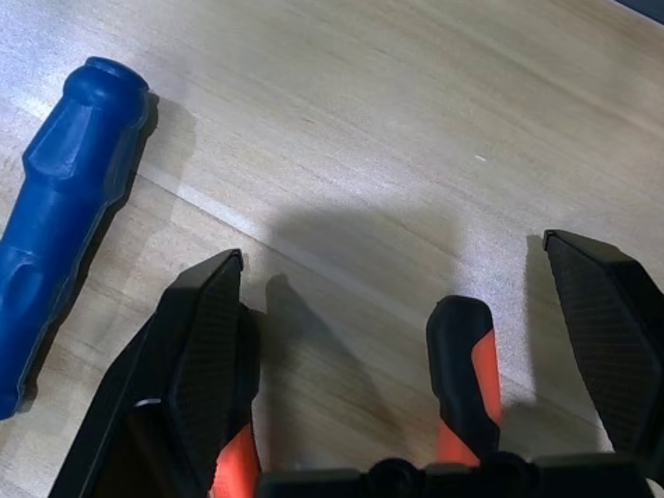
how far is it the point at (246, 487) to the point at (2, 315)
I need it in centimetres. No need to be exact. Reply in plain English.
Just about 7 cm.

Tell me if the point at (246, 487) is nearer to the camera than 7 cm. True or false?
false

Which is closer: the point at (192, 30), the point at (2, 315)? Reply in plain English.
That would be the point at (2, 315).

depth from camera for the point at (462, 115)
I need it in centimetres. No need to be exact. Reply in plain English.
15 cm from the camera.

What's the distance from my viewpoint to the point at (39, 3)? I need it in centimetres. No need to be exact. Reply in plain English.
It's roughly 15 cm from the lens.

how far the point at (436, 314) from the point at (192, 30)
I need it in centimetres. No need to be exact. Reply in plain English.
I'd say 10 cm.

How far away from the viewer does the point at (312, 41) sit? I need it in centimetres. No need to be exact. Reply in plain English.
It's 15 cm away.

